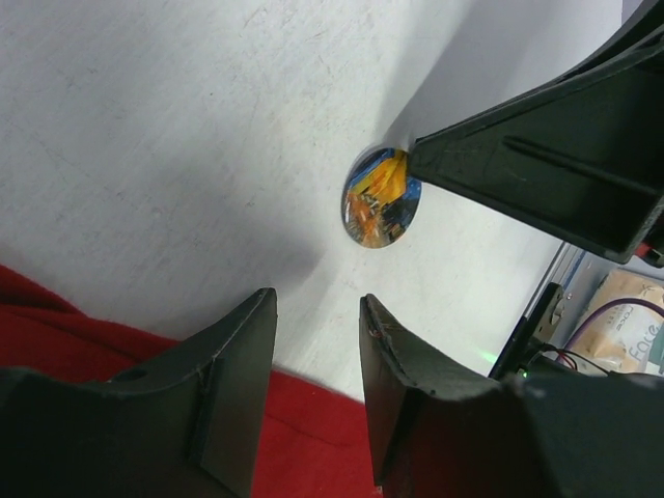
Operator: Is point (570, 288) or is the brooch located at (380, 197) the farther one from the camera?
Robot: Point (570, 288).
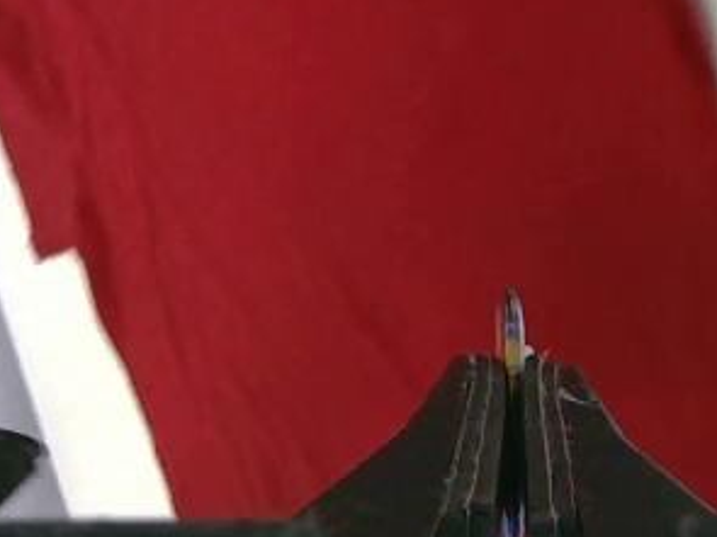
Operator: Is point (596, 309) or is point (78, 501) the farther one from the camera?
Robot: Point (78, 501).
